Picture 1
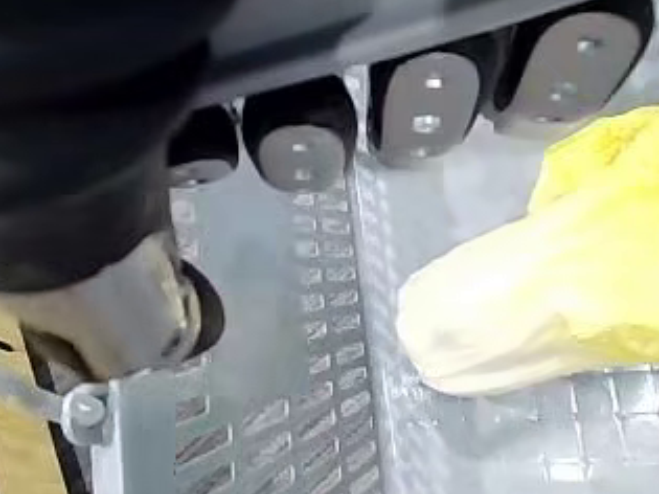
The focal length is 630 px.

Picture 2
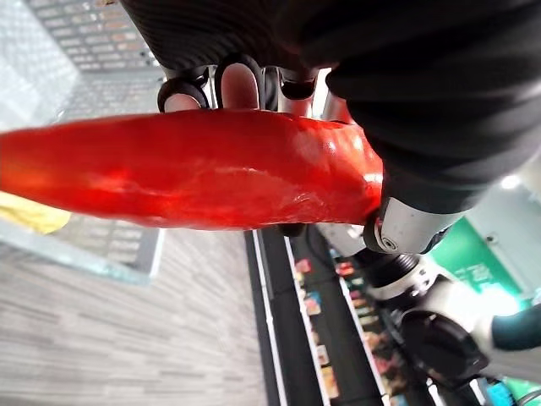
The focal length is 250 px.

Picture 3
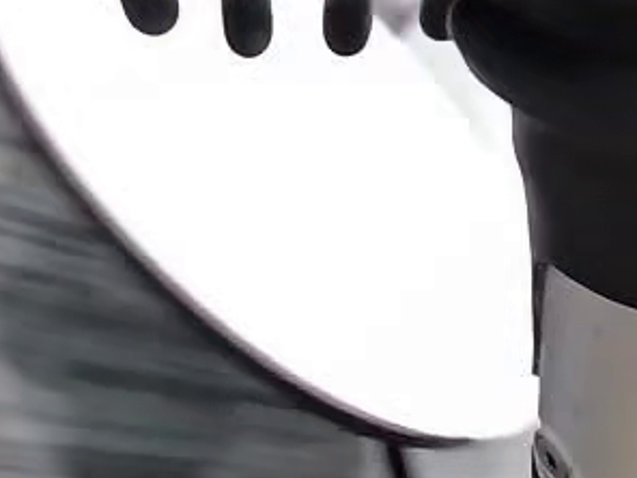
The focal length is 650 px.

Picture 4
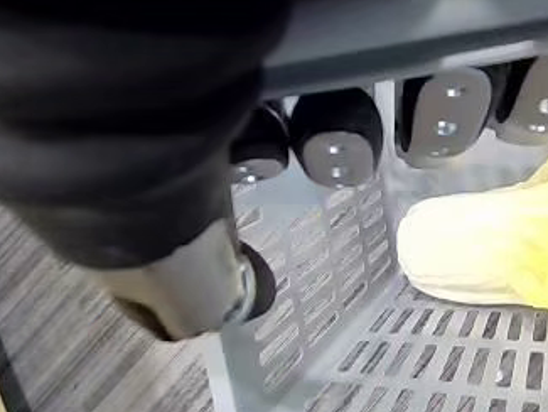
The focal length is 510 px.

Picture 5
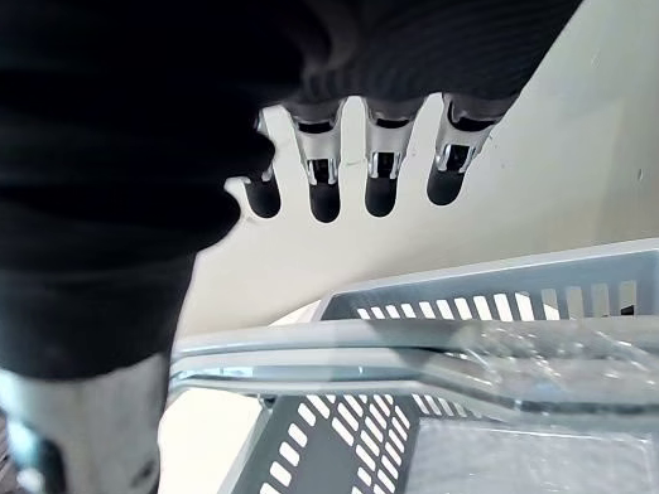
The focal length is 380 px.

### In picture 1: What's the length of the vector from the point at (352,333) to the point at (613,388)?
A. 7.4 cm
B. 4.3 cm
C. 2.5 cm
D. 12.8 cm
D

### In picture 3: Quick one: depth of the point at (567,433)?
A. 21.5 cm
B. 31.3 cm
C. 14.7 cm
C

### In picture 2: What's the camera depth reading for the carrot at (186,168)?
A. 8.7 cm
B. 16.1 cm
A

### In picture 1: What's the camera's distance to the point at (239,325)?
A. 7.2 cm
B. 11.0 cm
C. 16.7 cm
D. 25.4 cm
D

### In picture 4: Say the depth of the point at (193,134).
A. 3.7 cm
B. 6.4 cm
B

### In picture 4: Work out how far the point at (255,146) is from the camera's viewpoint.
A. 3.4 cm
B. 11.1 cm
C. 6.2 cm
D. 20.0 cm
B

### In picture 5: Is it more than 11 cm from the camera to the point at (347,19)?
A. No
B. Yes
A

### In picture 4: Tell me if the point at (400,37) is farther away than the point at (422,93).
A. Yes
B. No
B

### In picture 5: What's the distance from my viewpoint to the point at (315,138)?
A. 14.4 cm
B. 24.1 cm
A

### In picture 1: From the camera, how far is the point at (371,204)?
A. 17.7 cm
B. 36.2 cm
B

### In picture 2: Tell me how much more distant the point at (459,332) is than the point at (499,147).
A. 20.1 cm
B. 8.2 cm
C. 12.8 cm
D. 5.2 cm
A

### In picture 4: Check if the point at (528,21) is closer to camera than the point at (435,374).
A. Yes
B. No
A

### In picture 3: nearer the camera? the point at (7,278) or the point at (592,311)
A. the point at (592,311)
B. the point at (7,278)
A

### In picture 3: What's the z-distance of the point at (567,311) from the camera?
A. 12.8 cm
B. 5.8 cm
A

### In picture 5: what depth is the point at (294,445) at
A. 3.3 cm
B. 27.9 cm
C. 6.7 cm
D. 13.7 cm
B

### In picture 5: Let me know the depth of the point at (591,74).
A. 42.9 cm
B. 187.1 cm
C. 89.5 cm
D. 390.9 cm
A

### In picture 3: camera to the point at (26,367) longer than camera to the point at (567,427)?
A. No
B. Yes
B

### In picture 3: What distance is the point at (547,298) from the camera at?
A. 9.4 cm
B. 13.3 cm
B

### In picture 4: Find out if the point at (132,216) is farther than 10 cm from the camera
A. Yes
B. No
B

